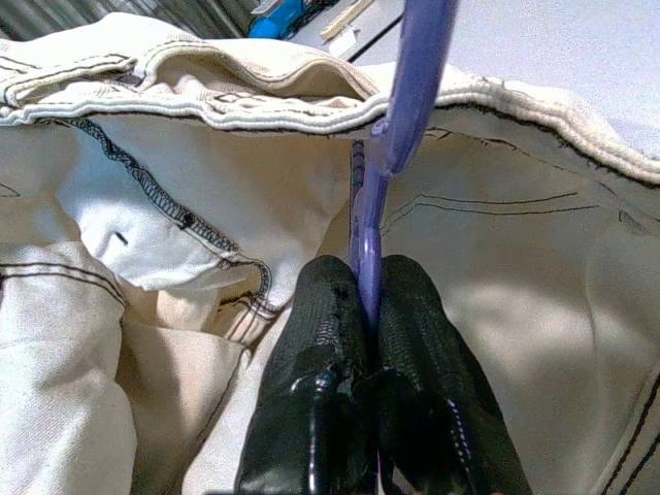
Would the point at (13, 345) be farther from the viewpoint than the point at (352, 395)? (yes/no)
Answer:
Yes
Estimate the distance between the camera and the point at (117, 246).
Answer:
20.1 cm
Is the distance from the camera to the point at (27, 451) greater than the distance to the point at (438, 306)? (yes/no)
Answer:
Yes
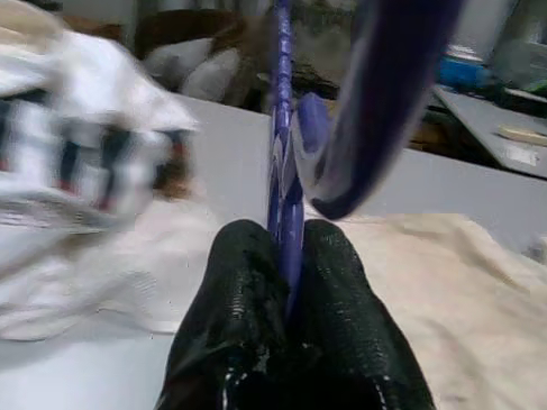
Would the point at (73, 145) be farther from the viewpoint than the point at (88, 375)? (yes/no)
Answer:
Yes
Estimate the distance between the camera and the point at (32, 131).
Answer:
28.7 cm
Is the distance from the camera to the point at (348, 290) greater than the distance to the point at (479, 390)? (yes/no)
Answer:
No
